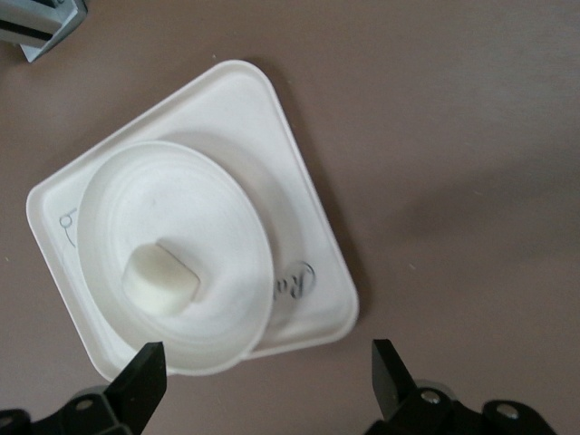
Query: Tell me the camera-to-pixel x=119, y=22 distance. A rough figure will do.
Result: Around 29 cm.
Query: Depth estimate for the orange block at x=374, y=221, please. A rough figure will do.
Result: The camera can't see the orange block from here.
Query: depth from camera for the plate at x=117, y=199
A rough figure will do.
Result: 33 cm from the camera.
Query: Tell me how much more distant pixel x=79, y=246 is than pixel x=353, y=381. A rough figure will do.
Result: 5 cm behind.
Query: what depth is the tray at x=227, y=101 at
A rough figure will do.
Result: 27 cm from the camera.
